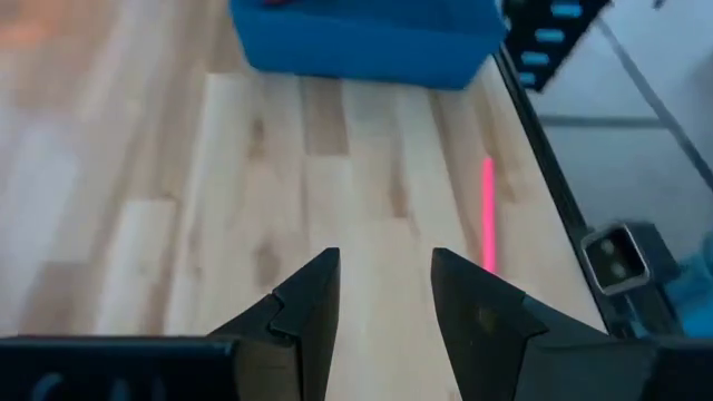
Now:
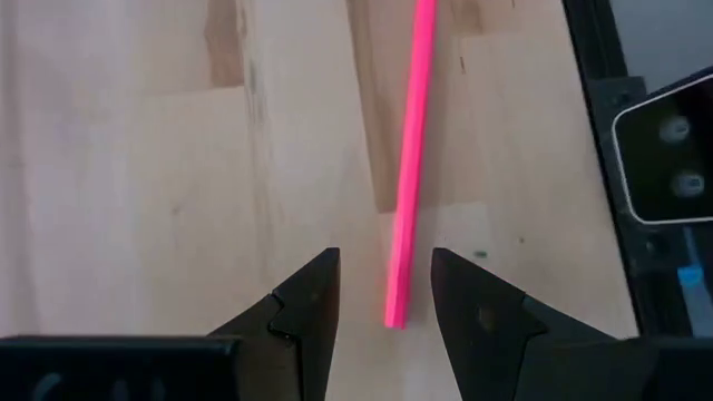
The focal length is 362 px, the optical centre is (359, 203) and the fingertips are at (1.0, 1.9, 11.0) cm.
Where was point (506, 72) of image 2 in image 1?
[528, 222]
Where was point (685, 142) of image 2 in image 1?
[613, 250]
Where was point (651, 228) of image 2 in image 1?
[608, 292]
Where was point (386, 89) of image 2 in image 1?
[473, 227]
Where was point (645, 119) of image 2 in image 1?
[596, 242]
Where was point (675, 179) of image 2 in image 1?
[613, 265]
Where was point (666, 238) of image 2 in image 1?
[620, 305]
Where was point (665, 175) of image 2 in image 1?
[609, 265]
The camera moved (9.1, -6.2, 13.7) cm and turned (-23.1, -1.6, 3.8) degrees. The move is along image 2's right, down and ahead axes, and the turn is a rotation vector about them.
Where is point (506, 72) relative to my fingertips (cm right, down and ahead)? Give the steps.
In image 1: (528, 222)
Lens distortion: small
Without the rotation = (528, 222) rotated by (23.1, 1.6, -3.8) degrees = (549, 57)
Shift in x = 549 - 506 = 43 px
Pixels from centre = 549 - 359 = 190 px
Depth = (focal length * move right - pixels from centre * move ahead) / shift = (362 * 9.1 - 190 * 13.7) / 43 = (3294.2 - 2603) / 43 = 691.2 / 43 = 16.1 cm
Right of the camera = (x - centre x) * depth / focal length = (506 - 359) * 16.1 / 362 = 6.5 cm
Down from the camera = (y - centre y) * depth / focal length = (72 - 203) * 16.1 / 362 = -5.8 cm
Offset = (right, down, depth) - fingertips = (6.5, -5.8, 16.1) - (1.0, 1.9, 11.0) = (5.5, -7.7, 5.1) cm
Between the fingers? no
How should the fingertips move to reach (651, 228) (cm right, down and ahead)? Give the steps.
In image 1: (608, 292)
Lens distortion: small
Without the rotation = (608, 292) rotated by (23.1, 1.6, -3.8) degrees = (622, 127)
Shift in y = 127 - 228 = -101 px
Pixels from centre = 127 - 203 = -76 px
Depth = (focal length * move down - pixels from centre * move ahead) / shift = (362 * (-6.2) - (-76) * 13.7) / (-101) = (-2244.4 - (-1041.2)) / (-101) = -1203.2 / (-101) = 11.9 cm
Right of the camera = (x - centre x) * depth / focal length = (651 - 359) * 11.9 / 362 = 9.6 cm
Down from the camera = (y - centre y) * depth / focal length = (228 - 203) * 11.9 / 362 = 0.8 cm
Offset = (right, down, depth) - fingertips = (9.6, 0.8, 11.9) - (1.0, 1.9, 11.0) = (8.6, -1.1, 0.9) cm
Between the fingers? no
